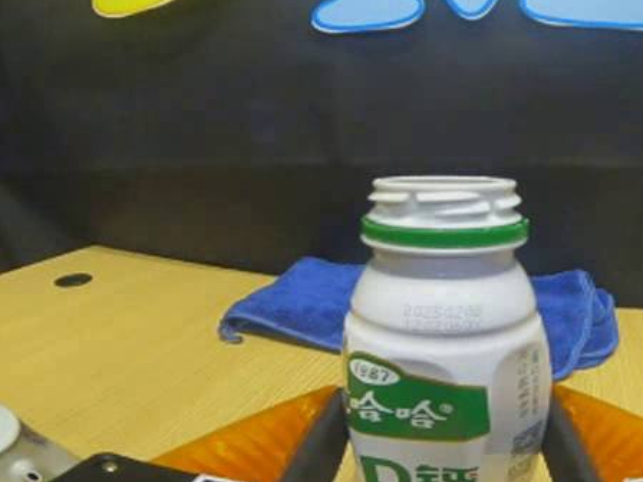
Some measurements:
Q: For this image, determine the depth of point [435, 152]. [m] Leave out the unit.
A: 0.452
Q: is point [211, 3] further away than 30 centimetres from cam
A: yep
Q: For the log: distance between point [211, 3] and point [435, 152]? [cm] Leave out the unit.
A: 34.6
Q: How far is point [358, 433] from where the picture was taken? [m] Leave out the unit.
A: 0.126
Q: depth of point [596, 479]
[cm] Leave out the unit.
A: 7.7
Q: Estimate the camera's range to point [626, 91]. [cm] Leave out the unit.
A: 35.6
